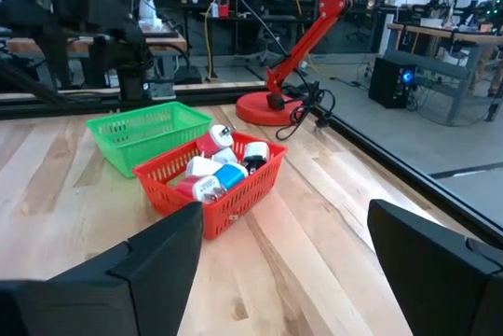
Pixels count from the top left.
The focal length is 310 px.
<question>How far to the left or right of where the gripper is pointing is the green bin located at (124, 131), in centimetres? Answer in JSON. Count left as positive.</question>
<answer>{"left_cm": 23.3}</answer>
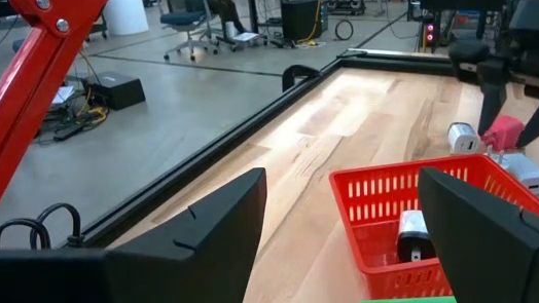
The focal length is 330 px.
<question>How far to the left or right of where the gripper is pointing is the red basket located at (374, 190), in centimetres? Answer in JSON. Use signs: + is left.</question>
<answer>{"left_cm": -4.5}</answer>
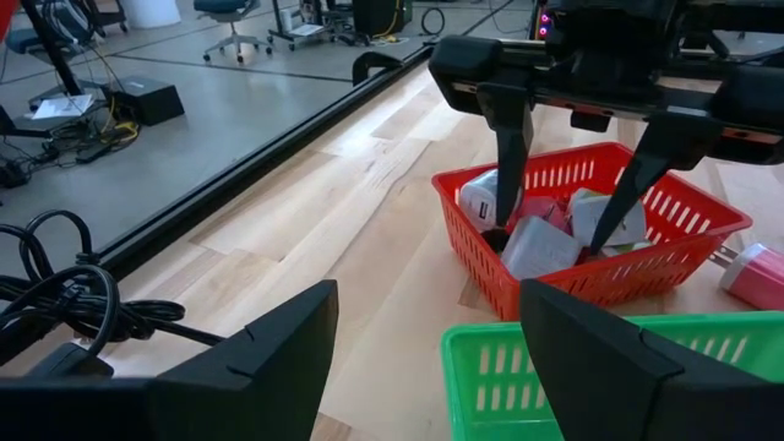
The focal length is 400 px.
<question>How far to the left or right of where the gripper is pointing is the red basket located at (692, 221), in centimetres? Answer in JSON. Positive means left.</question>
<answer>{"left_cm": -17.7}</answer>
